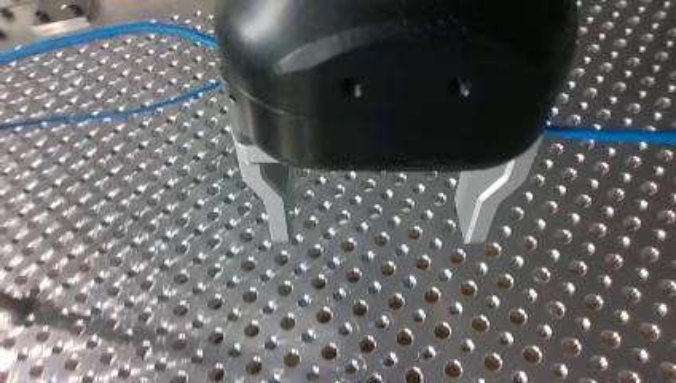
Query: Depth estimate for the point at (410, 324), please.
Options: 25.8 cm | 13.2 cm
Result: 25.8 cm
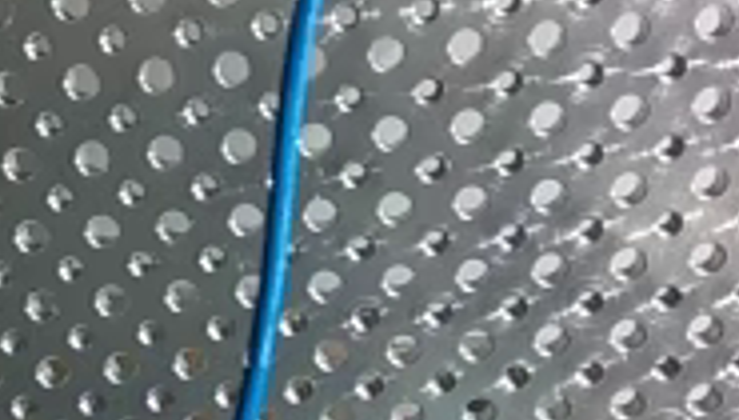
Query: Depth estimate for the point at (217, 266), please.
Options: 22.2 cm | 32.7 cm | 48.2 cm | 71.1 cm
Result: 32.7 cm
